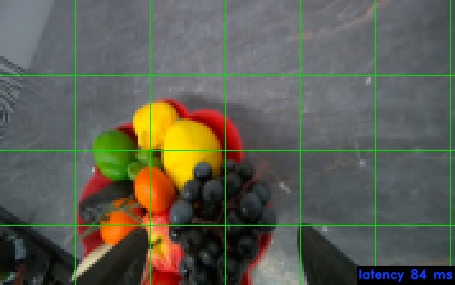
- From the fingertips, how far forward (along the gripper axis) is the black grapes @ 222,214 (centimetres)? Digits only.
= 2.6
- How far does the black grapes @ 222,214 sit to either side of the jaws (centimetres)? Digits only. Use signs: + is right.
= +0.1
